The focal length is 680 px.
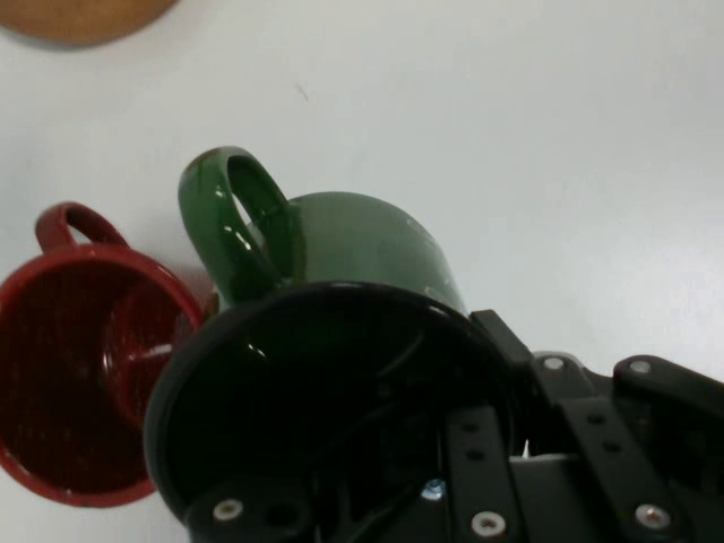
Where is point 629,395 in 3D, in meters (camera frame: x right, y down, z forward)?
(0.056, 0.026, 0.145)

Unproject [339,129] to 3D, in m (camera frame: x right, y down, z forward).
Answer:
(-0.011, -0.068, 0.330)

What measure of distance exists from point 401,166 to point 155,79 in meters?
0.131

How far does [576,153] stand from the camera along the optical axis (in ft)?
1.036

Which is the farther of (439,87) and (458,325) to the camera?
(439,87)

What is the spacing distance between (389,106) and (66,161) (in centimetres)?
16.5

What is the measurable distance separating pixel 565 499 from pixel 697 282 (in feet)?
0.769

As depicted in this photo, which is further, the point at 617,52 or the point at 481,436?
the point at 617,52

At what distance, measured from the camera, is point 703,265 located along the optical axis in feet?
1.006

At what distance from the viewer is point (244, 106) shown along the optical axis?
1.103ft

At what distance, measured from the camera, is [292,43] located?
13.20 inches

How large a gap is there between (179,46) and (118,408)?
17.8 cm

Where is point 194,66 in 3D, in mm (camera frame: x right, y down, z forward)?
(-84, -102, 342)

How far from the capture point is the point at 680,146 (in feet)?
1.017

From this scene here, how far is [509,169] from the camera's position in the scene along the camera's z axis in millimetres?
319

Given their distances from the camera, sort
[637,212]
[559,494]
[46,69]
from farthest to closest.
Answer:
[46,69], [637,212], [559,494]

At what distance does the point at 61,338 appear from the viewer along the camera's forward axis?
0.962 ft

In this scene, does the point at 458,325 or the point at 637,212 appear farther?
the point at 637,212

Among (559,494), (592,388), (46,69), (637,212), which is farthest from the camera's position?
(46,69)

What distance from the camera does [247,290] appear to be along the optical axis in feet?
0.484

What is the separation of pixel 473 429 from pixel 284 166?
234mm

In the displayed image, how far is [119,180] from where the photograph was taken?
34.4 centimetres

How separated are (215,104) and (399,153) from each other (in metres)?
0.095
